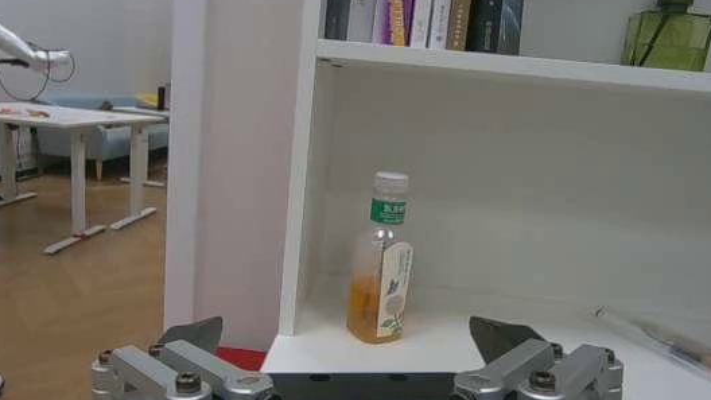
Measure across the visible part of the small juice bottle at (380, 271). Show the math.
Actual size ≈ 20.4 cm
Edge pixels: (373, 343), (392, 173)
Size in the image = √((392 − 373)² + (343 − 173)²) = 171 px
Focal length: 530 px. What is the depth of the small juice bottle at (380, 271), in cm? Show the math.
Distance = focal length × actual size / size in the image = 530 × 20.4 / 171 = 63.2 cm
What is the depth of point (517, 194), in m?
0.805
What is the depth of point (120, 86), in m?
6.069
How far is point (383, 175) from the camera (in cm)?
62.2
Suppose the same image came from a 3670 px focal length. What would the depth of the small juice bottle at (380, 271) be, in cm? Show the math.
Distance = focal length × actual size / size in the image = 3670 × 20.4 / 171 = 437.8 cm
